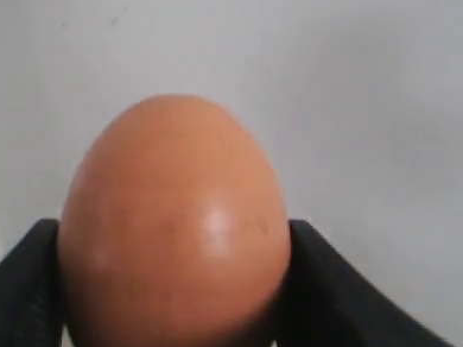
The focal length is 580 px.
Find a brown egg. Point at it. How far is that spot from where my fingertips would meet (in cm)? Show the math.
Where the fingertips would meet: at (173, 261), depth ≈ 12.0 cm
Brown egg: at (176, 244), depth ≈ 9.0 cm
Ahead = object depth − fingertip depth = 9.0 − 12.0 = -3.0 cm
Right of the fingertips ≈ 0.1 cm
Down from the fingertips ≈ -1.1 cm
Distance = √(ahead² + right² + down²) = √((-3.0)² + 0.1² + (-1.1)²) = 3.2 cm
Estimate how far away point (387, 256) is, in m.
0.519
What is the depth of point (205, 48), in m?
0.581
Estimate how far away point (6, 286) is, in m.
0.089
